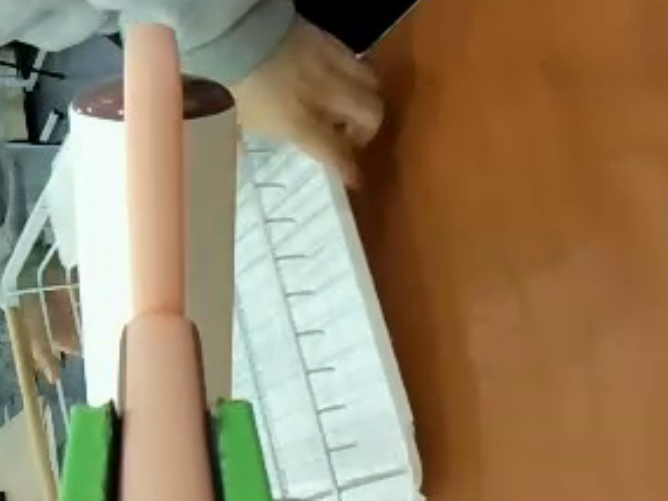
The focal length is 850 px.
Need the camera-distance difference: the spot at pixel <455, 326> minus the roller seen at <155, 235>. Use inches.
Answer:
Just about 14 in.
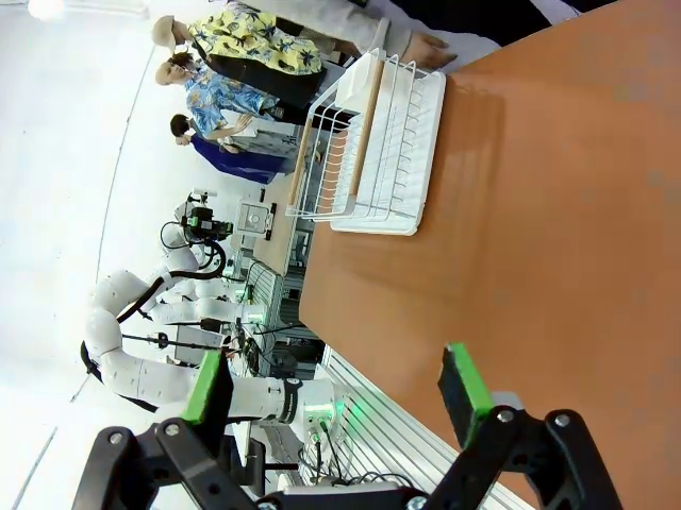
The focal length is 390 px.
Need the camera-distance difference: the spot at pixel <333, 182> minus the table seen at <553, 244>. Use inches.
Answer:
Just about 27 in.
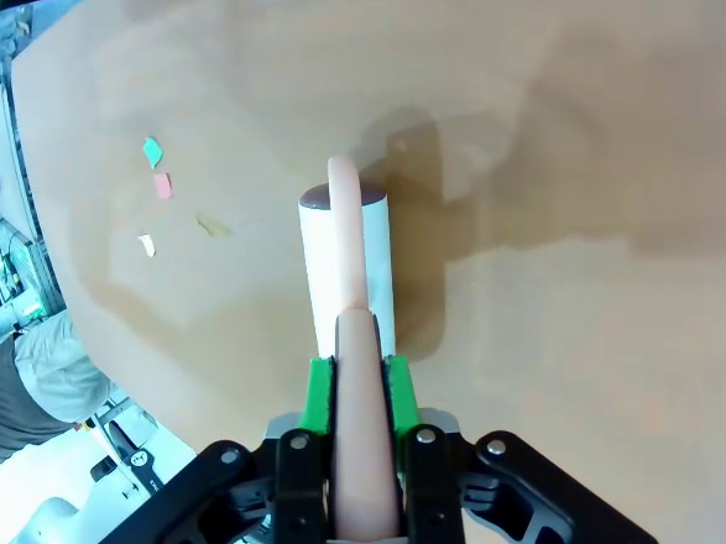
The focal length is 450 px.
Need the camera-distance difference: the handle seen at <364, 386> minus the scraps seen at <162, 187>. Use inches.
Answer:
Just about -8 in.
